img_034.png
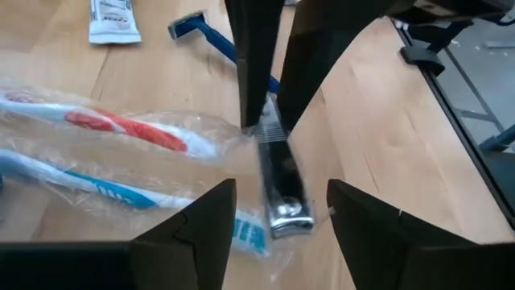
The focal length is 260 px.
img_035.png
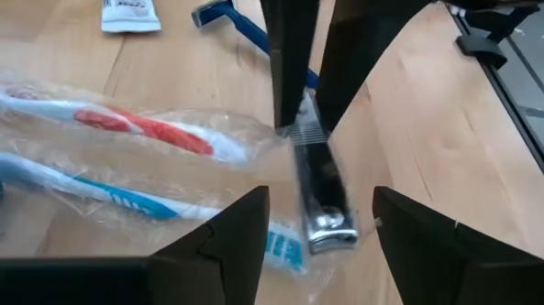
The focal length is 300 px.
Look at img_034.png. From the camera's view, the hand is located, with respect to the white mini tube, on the right.
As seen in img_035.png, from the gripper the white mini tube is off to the left.
